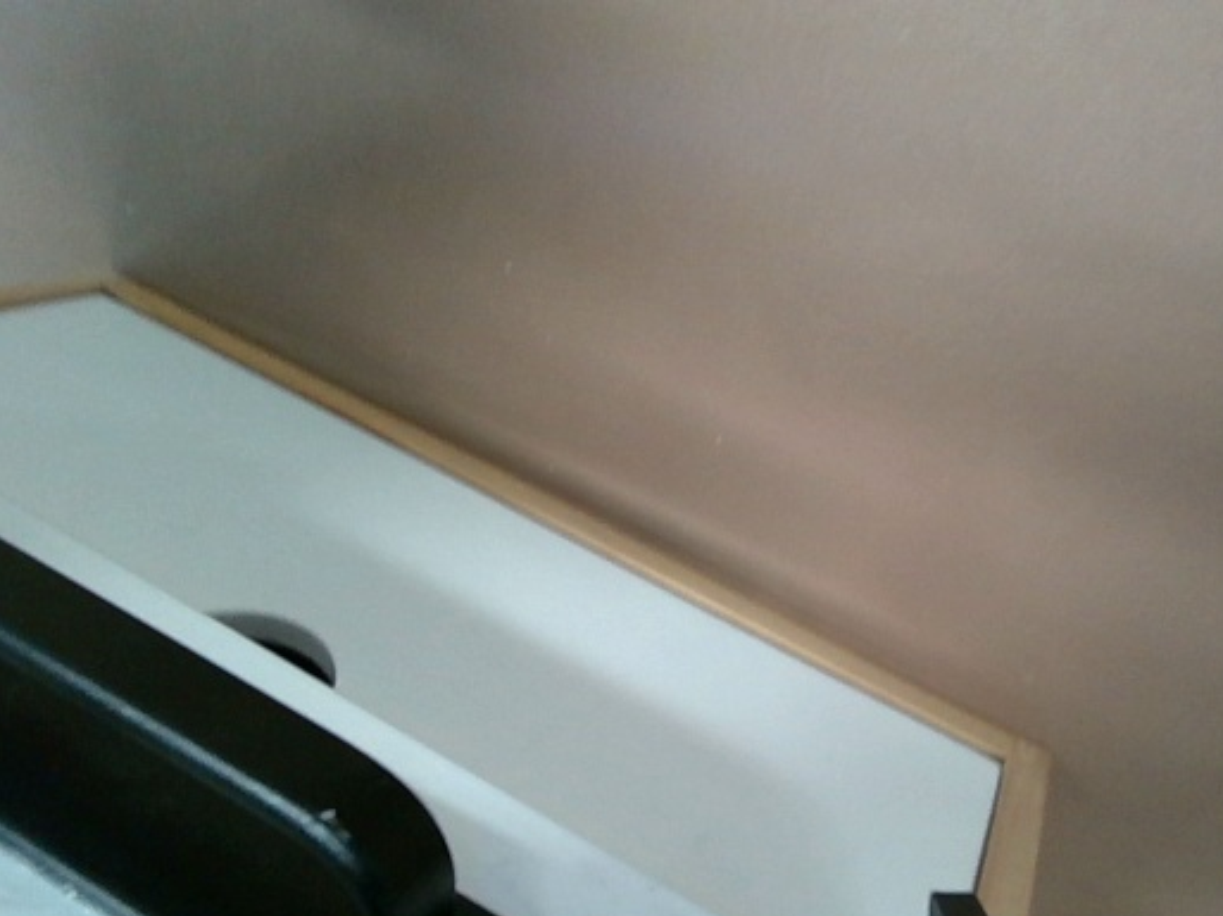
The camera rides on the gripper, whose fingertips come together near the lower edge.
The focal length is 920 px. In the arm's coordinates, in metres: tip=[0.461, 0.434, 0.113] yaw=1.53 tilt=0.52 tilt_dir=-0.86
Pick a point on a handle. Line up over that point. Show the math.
Handle: at (198, 800)
Spot straight below the gripper: (841, 616)
Error right in the picture ~ -0.060 m
Error up in the picture ~ 0.036 m (measured in the arm's xy plane; from this camera angle, the point appears below the landing spot)
Picture right, in the arm's axes = (cos(yaw), sin(yaw)) = (cos(1.53), sin(1.53)) = (0.041, 0.999)
Picture up, in the arm's axes = (-sin(yaw), cos(yaw)) = (-0.999, 0.041)
Move = error right * picture right + error up * picture up = -0.060 * (0.041, 0.999) + 0.036 * (-0.999, 0.041) = (-0.038, -0.058) m
Target = tip + move = (0.461, 0.434) + (-0.038, -0.058) = (0.423, 0.376) m
Length of the move = sqrt((-0.038)**2 + (-0.058)**2) = 0.069 m
Lined up already (within 0.02 m)? 0.069 >= 0.02, so no
